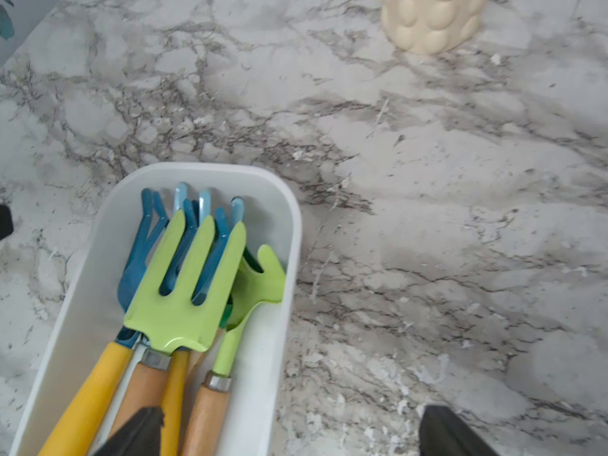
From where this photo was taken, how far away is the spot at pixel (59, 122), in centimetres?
38.1 cm

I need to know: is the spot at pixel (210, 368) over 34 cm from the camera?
No

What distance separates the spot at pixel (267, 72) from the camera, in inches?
14.3 in

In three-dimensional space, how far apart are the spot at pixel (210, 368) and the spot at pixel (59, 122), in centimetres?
33.4 cm

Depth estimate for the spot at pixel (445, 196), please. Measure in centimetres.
28.7 cm

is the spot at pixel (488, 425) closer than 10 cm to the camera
No

